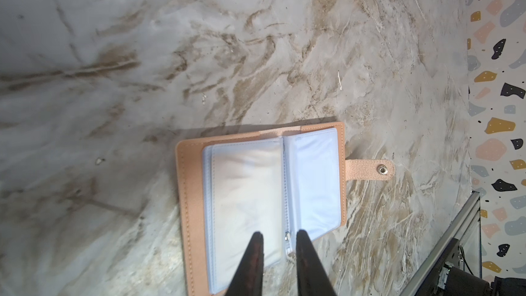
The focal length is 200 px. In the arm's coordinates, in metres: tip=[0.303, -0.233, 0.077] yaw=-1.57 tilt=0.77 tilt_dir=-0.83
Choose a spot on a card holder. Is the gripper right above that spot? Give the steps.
Card holder: pixel (191, 188)
Where the gripper would land: (228, 208)
Error right in the picture ~ -0.024 m
Error up in the picture ~ 0.016 m
Picture right, in the arm's axes = (cos(yaw), sin(yaw)) = (cos(-1.57), sin(-1.57)) = (0.001, -1.000)
Picture up, in the arm's axes = (-sin(yaw), cos(yaw)) = (1.000, 0.001)
Move = error right * picture right + error up * picture up = -0.024 * (0.001, -1.000) + 0.016 * (1.000, 0.001) = (0.016, 0.024) m
Goal = tip + move = (0.303, -0.233) + (0.016, 0.024) = (0.319, -0.209) m
Length of the move = sqrt(0.016**2 + 0.024**2) = 0.029 m
Lined up (within 0.02 m)? 0.029 >= 0.02, so no
